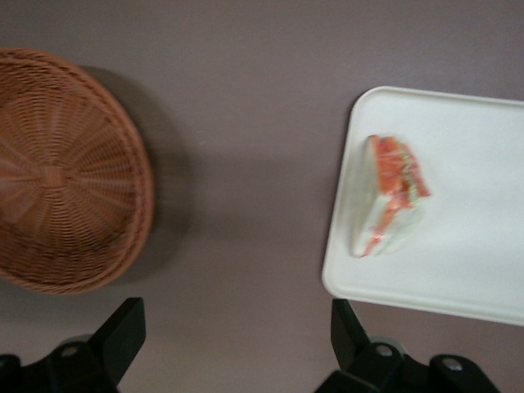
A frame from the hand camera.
Input: depth from camera for the tray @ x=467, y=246
Report lengths in millimetres. Roughly is fine.
Output: Around 394 mm
Input: Tell me the sideways distance I'd have to cover to line up with the tray. Report lengths in millimetres. Roughly is fine.
Output: Right: 268 mm
